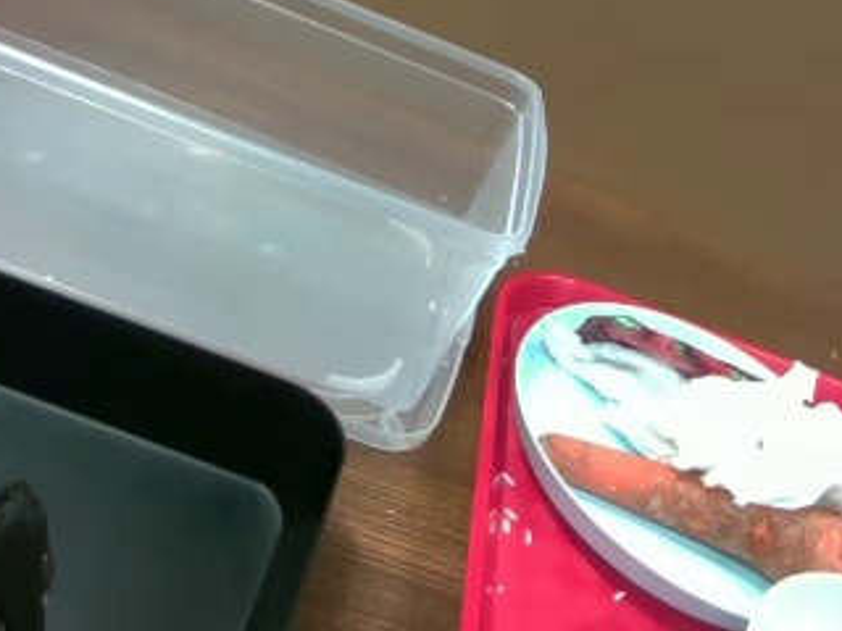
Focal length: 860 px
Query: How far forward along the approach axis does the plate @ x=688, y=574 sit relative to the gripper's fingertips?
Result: around 0.168 m
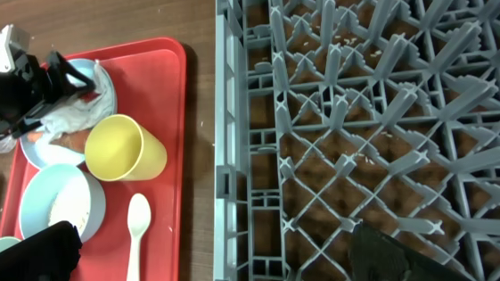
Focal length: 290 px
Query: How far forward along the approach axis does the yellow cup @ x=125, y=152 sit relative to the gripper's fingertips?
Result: around 0.252 m
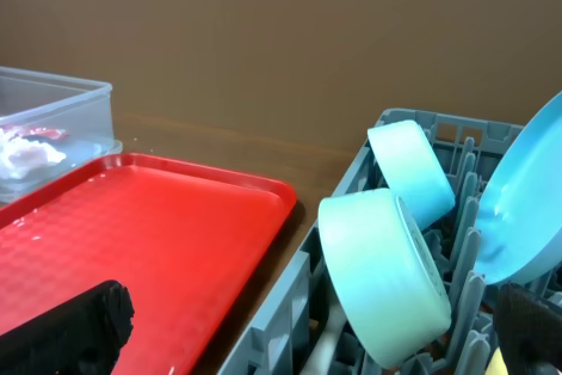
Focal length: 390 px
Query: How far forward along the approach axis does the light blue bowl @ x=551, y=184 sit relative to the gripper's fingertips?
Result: around 0.230 m
